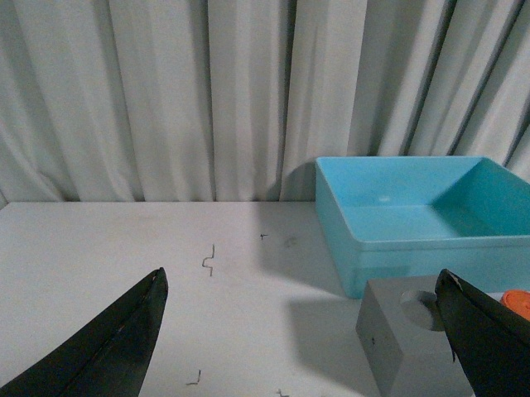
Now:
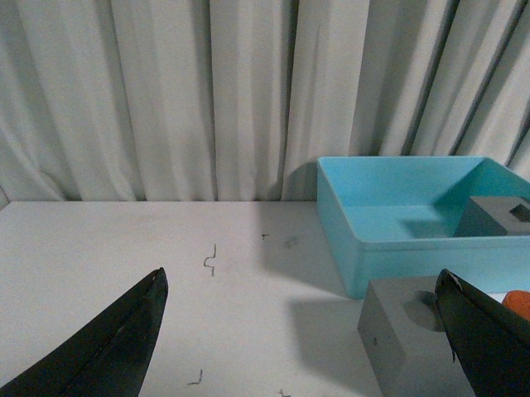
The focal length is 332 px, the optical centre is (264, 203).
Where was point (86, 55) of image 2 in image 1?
[84, 55]
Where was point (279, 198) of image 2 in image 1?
[278, 199]
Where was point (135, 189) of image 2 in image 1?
[133, 190]
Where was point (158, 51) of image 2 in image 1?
[156, 52]
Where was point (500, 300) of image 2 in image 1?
[499, 300]
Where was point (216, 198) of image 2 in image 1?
[215, 199]
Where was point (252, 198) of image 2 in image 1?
[251, 199]
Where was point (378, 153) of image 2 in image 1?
[376, 153]
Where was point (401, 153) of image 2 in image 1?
[399, 153]
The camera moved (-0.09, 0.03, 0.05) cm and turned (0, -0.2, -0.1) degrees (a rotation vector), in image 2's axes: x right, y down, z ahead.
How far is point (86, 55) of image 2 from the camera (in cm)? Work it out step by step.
Same point in image 1: (84, 55)
Lens distortion: small
Corrected for the turn = (84, 55) rotated by (0, 0.2, 0.1) degrees = (86, 55)
Disparity in x = 86 − 86 = 0 px, too small to triangulate
Depth by eye ≈ 47.3 cm
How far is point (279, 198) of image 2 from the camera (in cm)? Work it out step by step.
Same point in image 1: (278, 199)
Lens distortion: small
Corrected for the turn = (278, 199) rotated by (0, 0.2, 0.1) degrees = (279, 199)
Disparity in y = 199 − 198 = 1 px, too small to triangulate
Depth by eye ≈ 63.6 cm
